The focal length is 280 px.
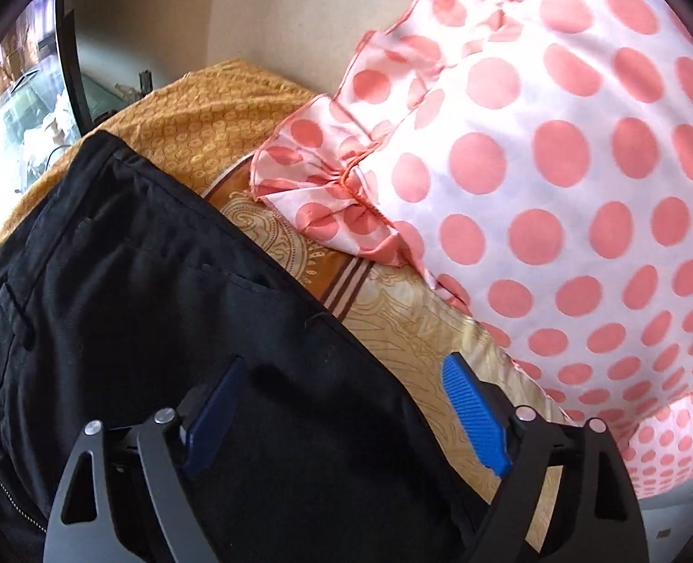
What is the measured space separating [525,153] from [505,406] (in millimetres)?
104

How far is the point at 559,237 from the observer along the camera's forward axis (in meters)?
0.107

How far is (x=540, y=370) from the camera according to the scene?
0.165m

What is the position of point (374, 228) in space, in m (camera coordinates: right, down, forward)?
(0.017, -0.032, 0.168)

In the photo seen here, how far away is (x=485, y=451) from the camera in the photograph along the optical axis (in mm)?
67

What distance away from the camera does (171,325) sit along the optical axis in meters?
0.109

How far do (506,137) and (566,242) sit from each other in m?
0.059

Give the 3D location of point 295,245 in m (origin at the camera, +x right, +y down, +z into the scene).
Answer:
(-0.028, -0.020, 0.154)

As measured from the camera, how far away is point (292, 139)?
6.90 inches

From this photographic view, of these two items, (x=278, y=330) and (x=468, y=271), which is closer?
(x=278, y=330)

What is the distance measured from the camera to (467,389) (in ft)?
0.290

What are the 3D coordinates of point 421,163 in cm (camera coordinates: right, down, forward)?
(3.9, -6.2, 13.7)

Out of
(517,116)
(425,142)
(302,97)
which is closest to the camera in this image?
(517,116)

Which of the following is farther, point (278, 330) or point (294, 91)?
point (294, 91)

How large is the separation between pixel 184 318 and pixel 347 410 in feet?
0.278

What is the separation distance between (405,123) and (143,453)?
0.602 feet

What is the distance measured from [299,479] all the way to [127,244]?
0.139 meters

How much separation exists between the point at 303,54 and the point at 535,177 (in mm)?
269

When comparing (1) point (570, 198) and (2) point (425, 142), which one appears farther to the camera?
(2) point (425, 142)

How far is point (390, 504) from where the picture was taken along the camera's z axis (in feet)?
0.355

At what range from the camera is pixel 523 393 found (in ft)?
0.570

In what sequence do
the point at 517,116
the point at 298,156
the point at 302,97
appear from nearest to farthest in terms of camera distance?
the point at 517,116 → the point at 298,156 → the point at 302,97

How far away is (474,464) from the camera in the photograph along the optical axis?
14.1 centimetres
